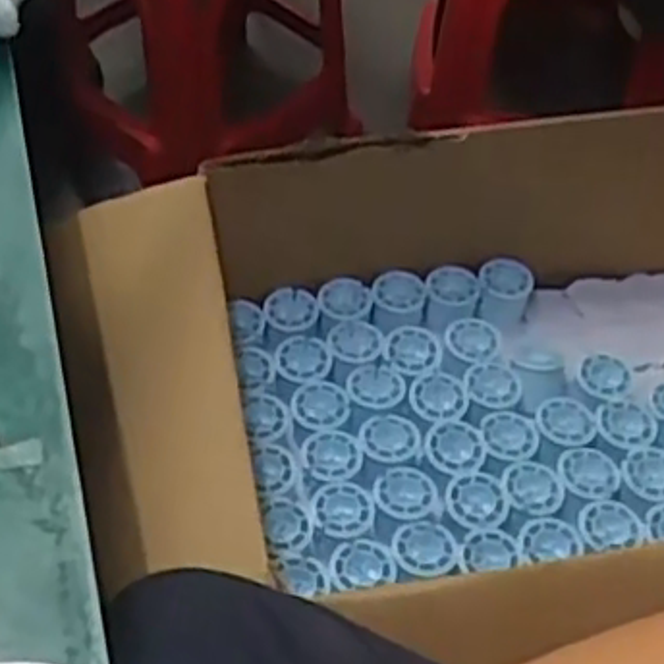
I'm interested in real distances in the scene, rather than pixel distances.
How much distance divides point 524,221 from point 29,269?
0.741 m

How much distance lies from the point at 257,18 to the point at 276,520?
3.804 ft

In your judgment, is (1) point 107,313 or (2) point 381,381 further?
(2) point 381,381

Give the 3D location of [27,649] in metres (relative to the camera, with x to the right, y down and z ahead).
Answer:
(-0.118, 0.123, 0.448)

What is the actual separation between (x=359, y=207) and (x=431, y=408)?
20.7 centimetres

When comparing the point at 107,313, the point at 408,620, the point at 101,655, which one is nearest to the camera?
the point at 101,655

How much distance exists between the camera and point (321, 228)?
45.15 inches

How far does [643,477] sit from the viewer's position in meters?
1.077

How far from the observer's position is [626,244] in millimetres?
1269

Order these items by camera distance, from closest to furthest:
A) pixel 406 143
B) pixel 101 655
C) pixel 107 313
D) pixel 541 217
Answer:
pixel 101 655 < pixel 107 313 < pixel 406 143 < pixel 541 217

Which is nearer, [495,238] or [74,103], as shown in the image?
[495,238]

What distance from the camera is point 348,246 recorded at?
1174 millimetres

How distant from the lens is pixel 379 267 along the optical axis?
3.971 feet

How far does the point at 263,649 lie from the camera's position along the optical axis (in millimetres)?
579

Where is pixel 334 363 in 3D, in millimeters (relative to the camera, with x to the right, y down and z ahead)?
(3, 31, 1155)

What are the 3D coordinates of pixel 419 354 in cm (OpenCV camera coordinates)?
(8.7, 2.2, 116.1)

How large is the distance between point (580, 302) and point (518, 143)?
24.3cm

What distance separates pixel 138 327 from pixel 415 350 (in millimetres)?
324

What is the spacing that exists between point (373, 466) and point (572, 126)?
1.216ft

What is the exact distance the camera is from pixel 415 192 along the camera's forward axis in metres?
1.132

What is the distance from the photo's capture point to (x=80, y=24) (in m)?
1.734

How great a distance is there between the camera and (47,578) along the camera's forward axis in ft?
1.522

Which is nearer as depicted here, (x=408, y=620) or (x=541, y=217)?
(x=408, y=620)
